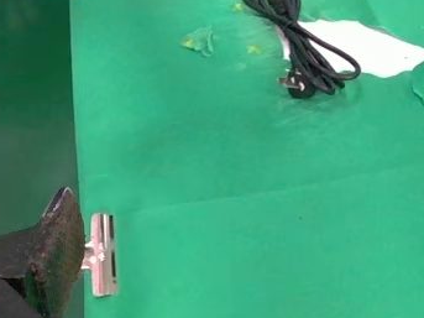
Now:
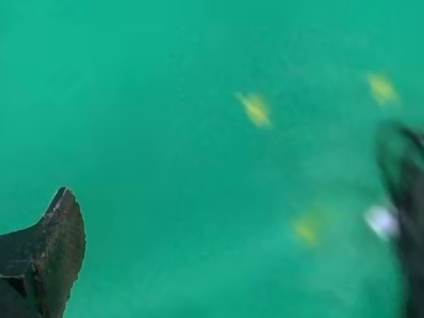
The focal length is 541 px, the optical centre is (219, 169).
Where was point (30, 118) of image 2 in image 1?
out of view
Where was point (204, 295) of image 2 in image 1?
out of view
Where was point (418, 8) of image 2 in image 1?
out of view
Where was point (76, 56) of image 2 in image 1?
out of view
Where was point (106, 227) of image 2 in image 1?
out of view
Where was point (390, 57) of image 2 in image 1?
out of view
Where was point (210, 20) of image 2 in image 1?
out of view
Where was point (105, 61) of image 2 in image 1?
out of view
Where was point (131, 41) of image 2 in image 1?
out of view
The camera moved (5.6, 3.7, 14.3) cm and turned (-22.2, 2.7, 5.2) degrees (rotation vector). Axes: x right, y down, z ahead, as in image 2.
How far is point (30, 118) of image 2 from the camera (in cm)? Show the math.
Same point in image 1: out of view, so can't triangulate
Depth by eye ≈ 29.0 cm
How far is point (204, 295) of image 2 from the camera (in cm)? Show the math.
Same point in image 1: out of view, so can't triangulate
Depth by eye ≈ 26.7 cm
